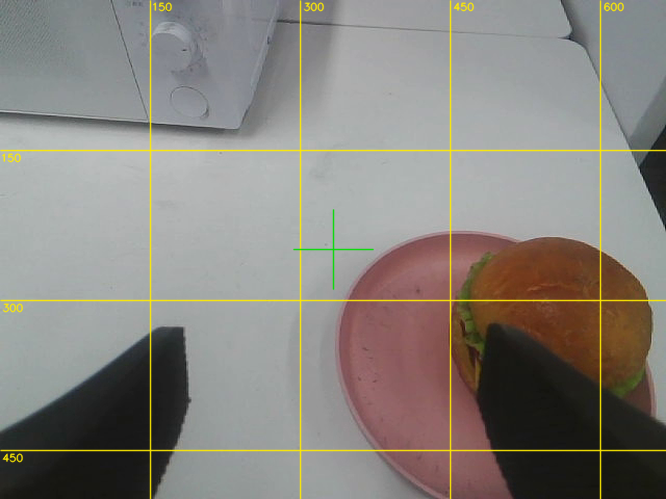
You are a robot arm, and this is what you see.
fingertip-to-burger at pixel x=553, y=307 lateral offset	right 5.1 inches
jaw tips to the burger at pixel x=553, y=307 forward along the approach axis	6.4 inches
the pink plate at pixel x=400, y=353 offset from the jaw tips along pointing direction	8.7 inches
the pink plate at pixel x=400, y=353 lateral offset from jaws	right 2.1 inches
